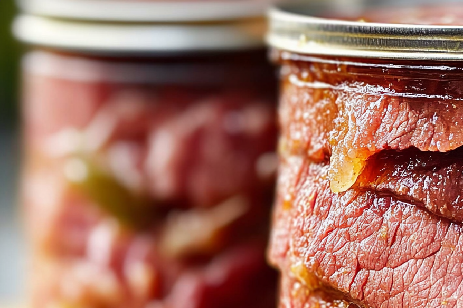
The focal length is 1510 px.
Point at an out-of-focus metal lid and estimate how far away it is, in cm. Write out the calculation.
Position in the image: (138, 35)
Opposite edges: (13, 31), (262, 38)
Apparent size = √((262 − 13)² + (38 − 31)²) = 249 px
Actual size ≈ 8.0 cm
Distance = focal length × actual size / apparent size = 1510 × 8.0 / 249 = 48.5 cm
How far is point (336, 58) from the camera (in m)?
0.410
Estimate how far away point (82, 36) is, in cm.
49.0
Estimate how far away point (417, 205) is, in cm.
39.9
